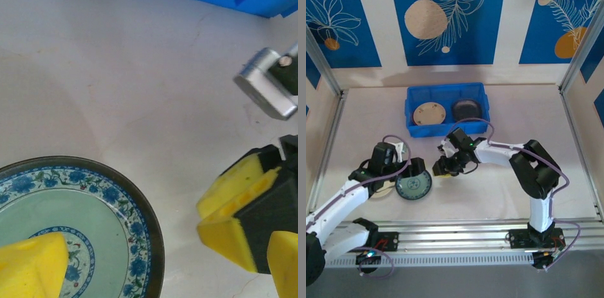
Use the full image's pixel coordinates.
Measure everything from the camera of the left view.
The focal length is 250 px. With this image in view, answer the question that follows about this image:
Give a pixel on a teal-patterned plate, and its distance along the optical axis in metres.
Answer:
(100, 223), 0.186 metres

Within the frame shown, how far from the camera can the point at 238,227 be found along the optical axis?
13.2 cm

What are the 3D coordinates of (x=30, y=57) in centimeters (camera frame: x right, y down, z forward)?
(-8.5, -6.6, 18.6)

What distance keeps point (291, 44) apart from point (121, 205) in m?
0.350

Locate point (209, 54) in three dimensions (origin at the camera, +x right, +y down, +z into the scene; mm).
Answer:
(68, -105, 276)

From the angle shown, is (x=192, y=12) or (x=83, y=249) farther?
(x=192, y=12)

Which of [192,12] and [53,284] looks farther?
[192,12]

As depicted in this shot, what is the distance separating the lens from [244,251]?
13.4 cm

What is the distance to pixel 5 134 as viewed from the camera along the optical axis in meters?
0.171

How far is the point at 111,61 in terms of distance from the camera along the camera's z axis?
216mm

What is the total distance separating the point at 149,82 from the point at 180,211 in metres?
0.121

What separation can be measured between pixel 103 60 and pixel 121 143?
0.233 feet

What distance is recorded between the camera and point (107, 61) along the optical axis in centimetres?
21.4

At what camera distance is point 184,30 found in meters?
0.263

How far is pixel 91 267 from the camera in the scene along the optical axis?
0.179m

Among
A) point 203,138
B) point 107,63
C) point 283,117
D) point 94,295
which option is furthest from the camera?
point 203,138

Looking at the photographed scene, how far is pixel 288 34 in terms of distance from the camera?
1.193ft

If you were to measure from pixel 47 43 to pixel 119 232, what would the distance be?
15.1 centimetres
